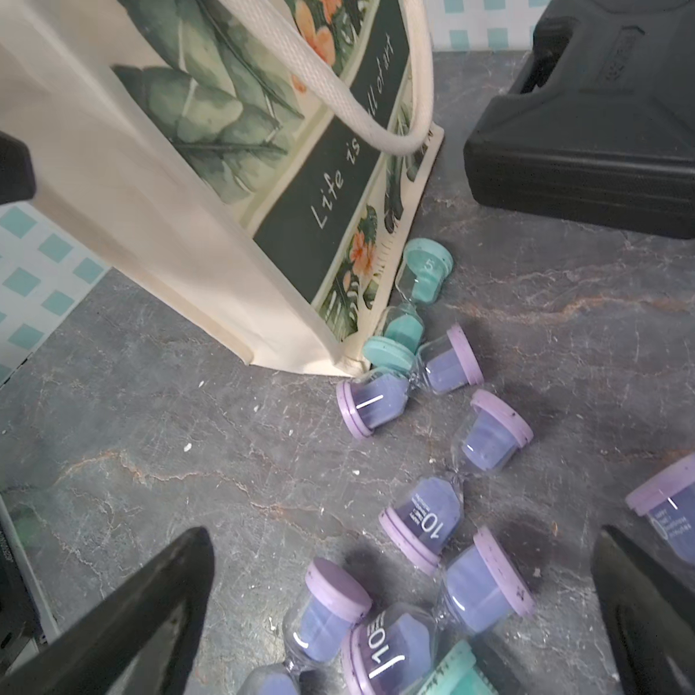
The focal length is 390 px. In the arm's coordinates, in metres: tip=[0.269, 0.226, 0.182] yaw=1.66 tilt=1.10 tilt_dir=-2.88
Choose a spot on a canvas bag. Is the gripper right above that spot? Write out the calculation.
Canvas bag: at (202, 172)
Spot straight below the gripper: (486, 594)
Error right in the picture ≈ -0.098 m
Error up in the picture ≈ 0.155 m
Picture right, in the arm's axes = (cos(yaw), sin(yaw)) = (cos(1.66), sin(1.66)) = (-0.089, 0.996)
Picture up, in the arm's axes = (-sin(yaw), cos(yaw)) = (-0.996, -0.089)
Move = error right · picture right + error up · picture up = -0.098 · (-0.089, 0.996) + 0.155 · (-0.996, -0.089) = (-0.146, -0.111) m
Target = tip + move = (0.269, 0.226) + (-0.146, -0.111) = (0.123, 0.115) m
Length of the move = √((-0.146)² + (-0.111)²) = 0.183 m
Lined up (within 0.02 m)? 0.183 ≥ 0.02, so no
